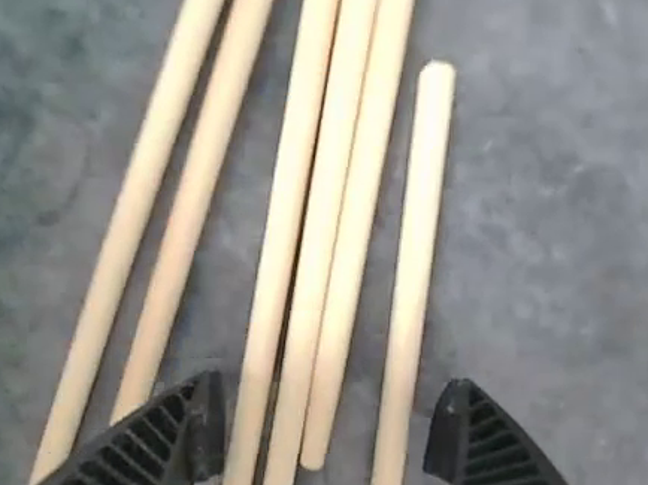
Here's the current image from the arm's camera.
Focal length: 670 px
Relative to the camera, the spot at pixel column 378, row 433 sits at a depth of 13 centimeters.
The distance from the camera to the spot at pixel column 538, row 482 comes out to 9 centimeters.
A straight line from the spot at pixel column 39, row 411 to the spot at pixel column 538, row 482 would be 9 centimeters long.
